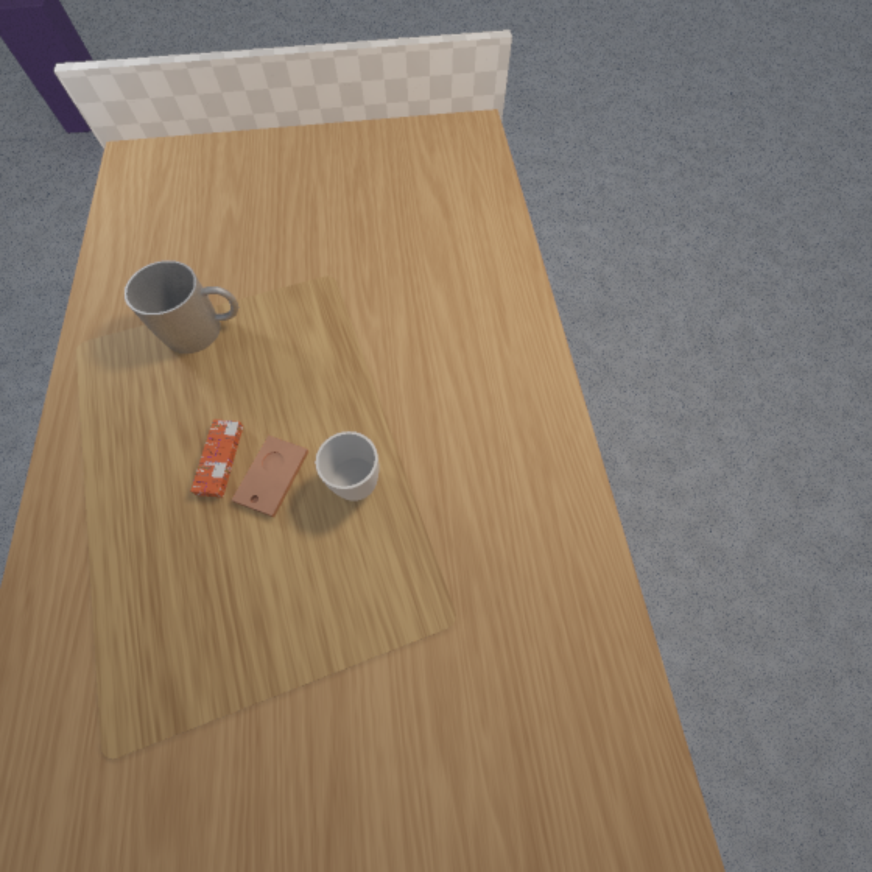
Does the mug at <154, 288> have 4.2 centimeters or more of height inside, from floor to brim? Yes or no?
yes
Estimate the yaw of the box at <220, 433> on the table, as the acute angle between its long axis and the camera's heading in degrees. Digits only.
5
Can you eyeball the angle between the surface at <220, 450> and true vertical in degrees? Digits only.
89
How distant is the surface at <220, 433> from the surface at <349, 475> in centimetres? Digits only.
17.1
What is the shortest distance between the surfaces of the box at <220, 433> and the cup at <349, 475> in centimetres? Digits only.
12.3
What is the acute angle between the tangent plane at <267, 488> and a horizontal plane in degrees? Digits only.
1
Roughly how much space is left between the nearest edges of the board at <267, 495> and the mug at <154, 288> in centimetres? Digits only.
17.3
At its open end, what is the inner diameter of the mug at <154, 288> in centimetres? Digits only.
8.2
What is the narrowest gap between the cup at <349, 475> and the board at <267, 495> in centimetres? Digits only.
4.1
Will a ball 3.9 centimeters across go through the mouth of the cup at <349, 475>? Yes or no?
yes
